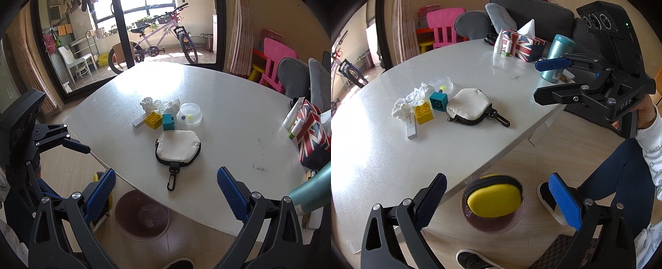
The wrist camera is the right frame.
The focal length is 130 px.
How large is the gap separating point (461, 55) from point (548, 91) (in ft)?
1.36

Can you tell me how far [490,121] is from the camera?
0.767 ft

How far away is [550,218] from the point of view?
1.796ft

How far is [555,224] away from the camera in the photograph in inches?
20.83

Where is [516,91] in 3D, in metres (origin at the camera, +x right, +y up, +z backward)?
(0.044, 0.118, -0.293)

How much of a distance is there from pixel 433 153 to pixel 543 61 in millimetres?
228

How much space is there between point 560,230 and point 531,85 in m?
0.72

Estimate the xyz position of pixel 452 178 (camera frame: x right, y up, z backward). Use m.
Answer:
(-0.066, -0.056, -0.171)

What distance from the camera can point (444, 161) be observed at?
0.18 metres

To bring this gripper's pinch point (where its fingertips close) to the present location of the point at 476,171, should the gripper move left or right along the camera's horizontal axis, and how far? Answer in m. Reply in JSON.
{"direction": "left", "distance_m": 0.033}

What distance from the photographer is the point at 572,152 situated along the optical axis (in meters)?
0.78

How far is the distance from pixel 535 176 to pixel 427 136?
23.79 inches

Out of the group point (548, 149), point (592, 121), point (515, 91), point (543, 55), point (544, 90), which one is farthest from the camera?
point (592, 121)

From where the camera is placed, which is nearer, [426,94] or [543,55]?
[426,94]

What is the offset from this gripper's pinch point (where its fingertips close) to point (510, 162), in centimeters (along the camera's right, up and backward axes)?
(6.7, -8.7, -55.7)

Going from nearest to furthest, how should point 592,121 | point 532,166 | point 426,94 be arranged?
point 426,94 → point 532,166 → point 592,121

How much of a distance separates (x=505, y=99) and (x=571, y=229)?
2.531ft

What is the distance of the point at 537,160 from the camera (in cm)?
71.7

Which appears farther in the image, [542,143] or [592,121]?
[592,121]

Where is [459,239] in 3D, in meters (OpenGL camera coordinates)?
(-0.180, -0.464, -0.439)

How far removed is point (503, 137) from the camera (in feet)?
0.72

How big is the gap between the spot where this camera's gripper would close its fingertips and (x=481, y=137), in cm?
9.8

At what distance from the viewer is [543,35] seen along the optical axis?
0.84 m

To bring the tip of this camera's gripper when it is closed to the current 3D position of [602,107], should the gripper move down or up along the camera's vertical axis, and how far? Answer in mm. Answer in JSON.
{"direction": "up", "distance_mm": 59}

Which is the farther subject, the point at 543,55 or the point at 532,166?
the point at 532,166

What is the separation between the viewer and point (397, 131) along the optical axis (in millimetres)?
193

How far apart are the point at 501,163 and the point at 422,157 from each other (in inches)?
20.69
